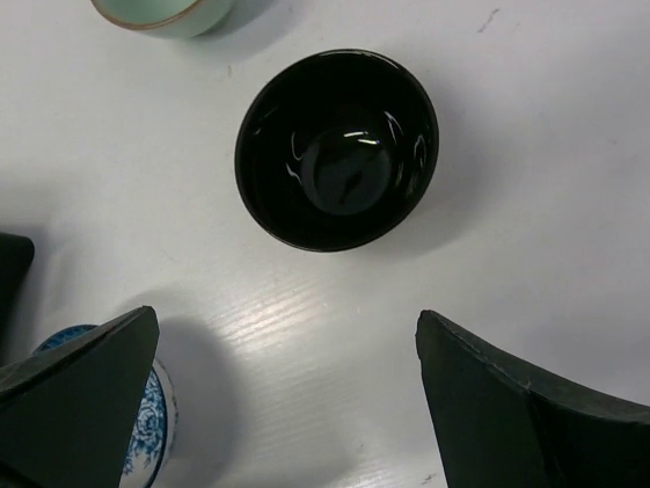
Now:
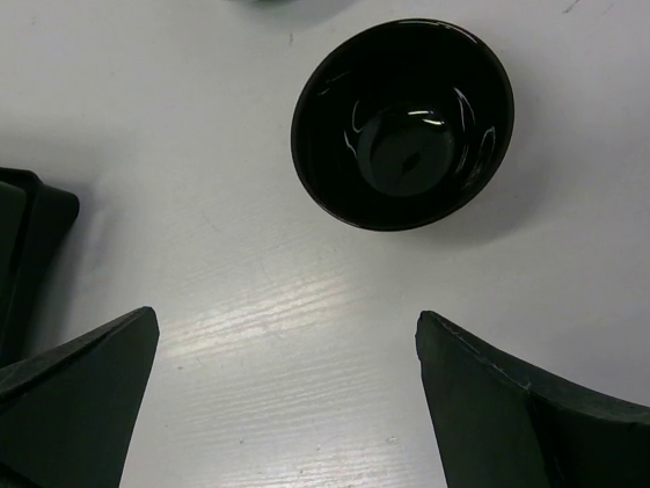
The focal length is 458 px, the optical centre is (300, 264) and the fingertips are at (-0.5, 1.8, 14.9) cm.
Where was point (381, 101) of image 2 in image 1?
[318, 128]
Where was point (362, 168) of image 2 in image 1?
[307, 193]
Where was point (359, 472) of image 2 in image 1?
[333, 483]
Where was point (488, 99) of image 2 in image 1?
[414, 118]
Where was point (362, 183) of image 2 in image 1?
[309, 207]
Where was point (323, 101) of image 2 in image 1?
[258, 138]
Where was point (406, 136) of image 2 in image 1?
[345, 157]
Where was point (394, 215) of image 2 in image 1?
[342, 233]
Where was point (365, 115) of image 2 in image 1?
[304, 143]
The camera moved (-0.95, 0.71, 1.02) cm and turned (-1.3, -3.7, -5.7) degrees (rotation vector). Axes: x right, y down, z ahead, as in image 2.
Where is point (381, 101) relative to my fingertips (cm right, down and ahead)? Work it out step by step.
Same point in image 1: (318, 128)
Lens distortion: small
Corrected for the turn = (318, 128) rotated by (1.3, 3.7, 5.7) degrees = (362, 120)
Parallax in x = 362 - 381 = -19 px
Pixels from centre = 362 - 300 = 62 px
Depth = (focal length * move right - pixels from centre * move ahead) / parallax = (458 * (-0.95) - 62 * 1.02) / (-19) = (-435.1 - 63.24) / (-19) = -498.34 / (-19) = 26.2 cm
Right of the camera = (x - centre x) * depth / focal length = (381 - 300) * 26.2 / 458 = 4.6 cm
Down from the camera = (y - centre y) * depth / focal length = (101 - 264) * 26.2 / 458 = -9.3 cm
Offset = (right, down, depth) - fingertips = (4.6, -9.3, 26.2) - (-0.5, 1.8, 14.9) = (5.1, -11.1, 11.3) cm
Between the fingers? no
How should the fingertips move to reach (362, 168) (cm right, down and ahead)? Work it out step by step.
Same point in image 1: (307, 193)
Lens distortion: small
Corrected for the turn = (307, 193) rotated by (1.3, 3.7, 5.7) degrees = (344, 185)
Parallax in x = 344 - 362 = -18 px
Pixels from centre = 344 - 300 = 44 px
Depth = (focal length * move right - pixels from centre * move ahead) / parallax = (458 * (-0.95) - 44 * 1.02) / (-18) = (-435.1 - 44.88) / (-18) = -479.98 / (-18) = 26.7 cm
Right of the camera = (x - centre x) * depth / focal length = (362 - 300) * 26.7 / 458 = 3.6 cm
Down from the camera = (y - centre y) * depth / focal length = (168 - 264) * 26.7 / 458 = -5.6 cm
Offset = (right, down, depth) - fingertips = (3.6, -5.6, 26.7) - (-0.5, 1.8, 14.9) = (4.1, -7.4, 11.8) cm
Between the fingers? no
